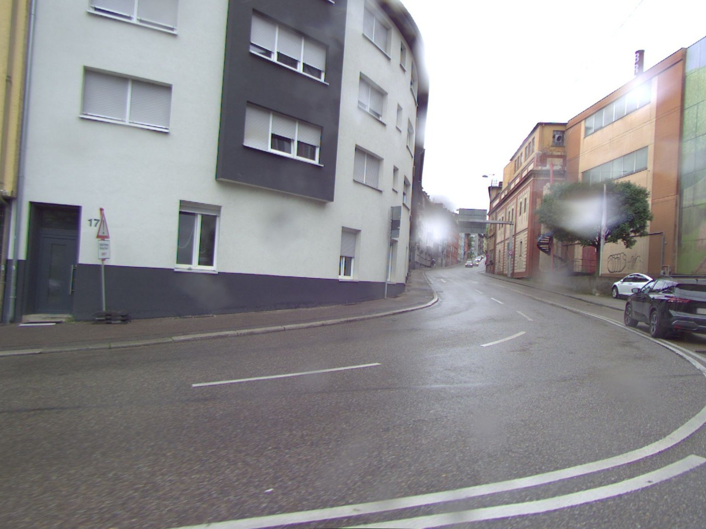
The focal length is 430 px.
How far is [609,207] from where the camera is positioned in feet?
96.1

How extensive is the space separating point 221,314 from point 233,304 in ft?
3.15

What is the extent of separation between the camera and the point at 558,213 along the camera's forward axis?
31.1 m

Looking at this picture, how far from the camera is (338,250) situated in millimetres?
16934

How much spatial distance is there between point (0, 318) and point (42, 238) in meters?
2.26

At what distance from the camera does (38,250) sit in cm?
1223

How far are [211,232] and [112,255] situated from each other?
114 inches

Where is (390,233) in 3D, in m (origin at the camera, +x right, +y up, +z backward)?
(1.74, 1.37, -20.21)

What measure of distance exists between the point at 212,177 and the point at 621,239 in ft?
94.3

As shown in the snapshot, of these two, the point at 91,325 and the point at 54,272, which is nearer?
the point at 91,325

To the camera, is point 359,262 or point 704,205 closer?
point 359,262

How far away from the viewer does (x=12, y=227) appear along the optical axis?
11761mm

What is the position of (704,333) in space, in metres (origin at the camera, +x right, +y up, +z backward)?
(10.08, -1.89, -12.16)

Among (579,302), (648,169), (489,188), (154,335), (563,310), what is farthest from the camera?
(489,188)

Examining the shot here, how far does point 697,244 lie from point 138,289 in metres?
33.9

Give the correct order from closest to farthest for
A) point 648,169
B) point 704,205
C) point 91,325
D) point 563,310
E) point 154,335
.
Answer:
point 154,335 < point 91,325 < point 563,310 < point 704,205 < point 648,169

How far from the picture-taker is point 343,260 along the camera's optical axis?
18.0m

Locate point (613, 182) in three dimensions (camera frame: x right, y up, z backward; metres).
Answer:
(19.15, 5.81, -31.48)

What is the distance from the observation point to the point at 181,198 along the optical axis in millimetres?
13327

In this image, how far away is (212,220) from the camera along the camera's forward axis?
14.1 meters

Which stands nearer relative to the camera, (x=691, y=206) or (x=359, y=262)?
(x=359, y=262)

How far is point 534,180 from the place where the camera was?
46.5m

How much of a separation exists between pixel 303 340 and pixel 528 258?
37229mm
